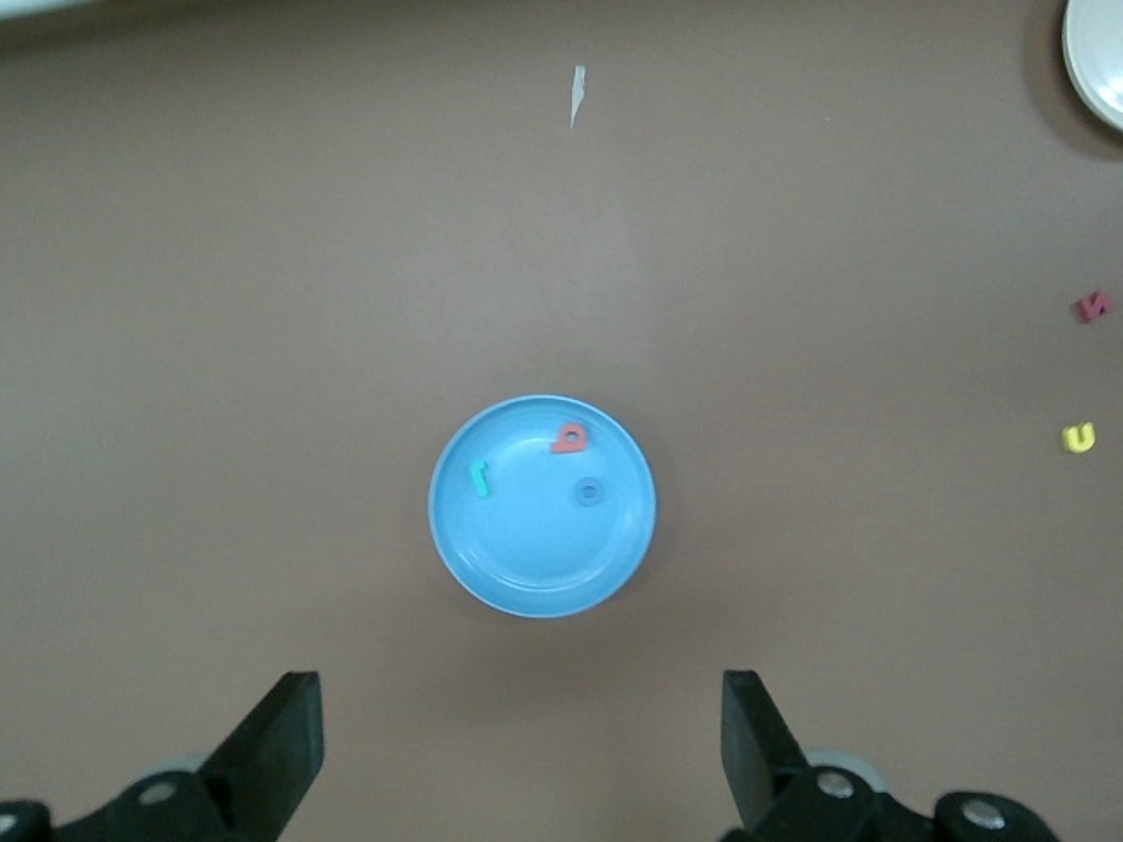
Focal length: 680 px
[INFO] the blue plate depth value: 619 millimetres
